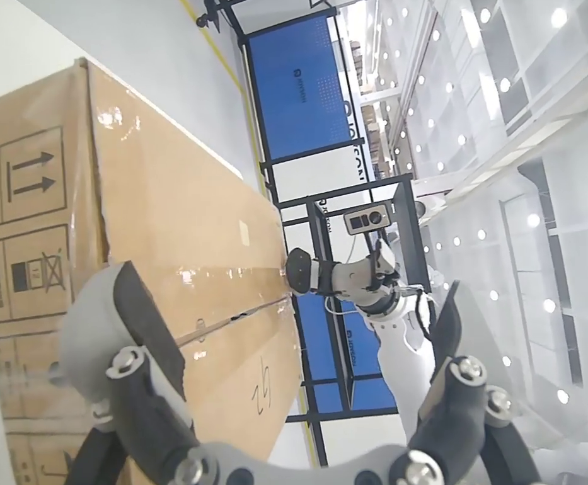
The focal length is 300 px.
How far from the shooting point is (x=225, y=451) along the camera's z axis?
5.7 centimetres

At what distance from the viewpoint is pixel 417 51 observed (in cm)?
473.6

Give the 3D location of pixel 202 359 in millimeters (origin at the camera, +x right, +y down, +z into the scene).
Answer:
(-47, 60, 152)

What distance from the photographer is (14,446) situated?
109mm

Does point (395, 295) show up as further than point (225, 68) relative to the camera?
No

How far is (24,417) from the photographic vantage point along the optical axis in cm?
10.9

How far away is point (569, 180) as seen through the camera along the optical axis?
157.70 inches

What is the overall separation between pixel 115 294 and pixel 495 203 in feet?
20.033

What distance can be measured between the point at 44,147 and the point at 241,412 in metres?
0.172

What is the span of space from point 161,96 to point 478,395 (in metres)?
2.051

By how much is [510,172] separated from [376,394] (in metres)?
4.108

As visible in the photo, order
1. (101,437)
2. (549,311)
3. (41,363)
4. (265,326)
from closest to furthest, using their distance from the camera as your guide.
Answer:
(101,437) < (41,363) < (265,326) < (549,311)

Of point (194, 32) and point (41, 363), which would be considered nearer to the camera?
point (41, 363)

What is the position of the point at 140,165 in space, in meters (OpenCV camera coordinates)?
(-0.069, -0.034, 0.141)

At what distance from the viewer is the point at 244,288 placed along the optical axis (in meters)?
0.225

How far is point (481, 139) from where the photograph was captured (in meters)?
4.644

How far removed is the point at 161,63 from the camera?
181.8 centimetres

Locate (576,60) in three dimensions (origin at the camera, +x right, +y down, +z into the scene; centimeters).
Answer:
(320.5, -208.7, 324.2)

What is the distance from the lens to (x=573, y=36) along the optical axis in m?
3.226

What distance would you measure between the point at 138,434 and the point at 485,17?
226.31 inches

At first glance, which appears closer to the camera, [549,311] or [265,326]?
[265,326]

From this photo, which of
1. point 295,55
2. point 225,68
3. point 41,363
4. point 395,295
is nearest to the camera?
point 41,363

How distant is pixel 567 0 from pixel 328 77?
2.797 m
